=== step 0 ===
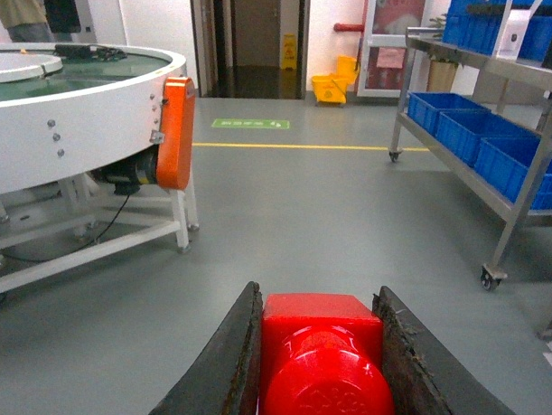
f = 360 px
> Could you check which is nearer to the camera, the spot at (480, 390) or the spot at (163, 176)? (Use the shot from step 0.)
the spot at (480, 390)
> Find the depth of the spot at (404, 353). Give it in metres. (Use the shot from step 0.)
0.073 m
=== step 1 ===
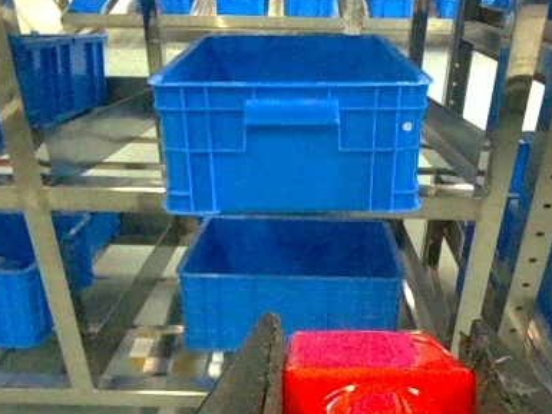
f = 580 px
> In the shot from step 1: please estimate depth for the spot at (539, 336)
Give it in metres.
1.056 m
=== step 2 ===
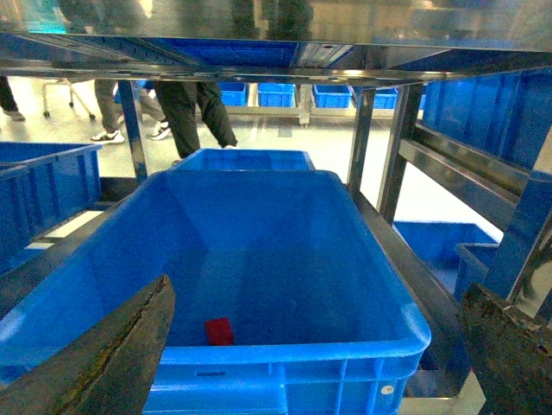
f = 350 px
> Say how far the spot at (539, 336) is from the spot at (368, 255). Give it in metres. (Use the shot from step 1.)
0.432 m
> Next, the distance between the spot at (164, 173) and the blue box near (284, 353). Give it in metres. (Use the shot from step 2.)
0.477 m
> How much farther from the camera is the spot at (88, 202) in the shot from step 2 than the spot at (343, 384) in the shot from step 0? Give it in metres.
0.969 m
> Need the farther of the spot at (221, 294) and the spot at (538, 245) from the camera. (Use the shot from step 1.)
the spot at (221, 294)
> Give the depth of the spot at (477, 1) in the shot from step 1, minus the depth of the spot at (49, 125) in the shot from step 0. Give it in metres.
0.238 m
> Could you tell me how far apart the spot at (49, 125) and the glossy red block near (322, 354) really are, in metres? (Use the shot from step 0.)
1.228 m
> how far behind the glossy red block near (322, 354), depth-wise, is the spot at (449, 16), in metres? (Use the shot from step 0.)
2.232 m
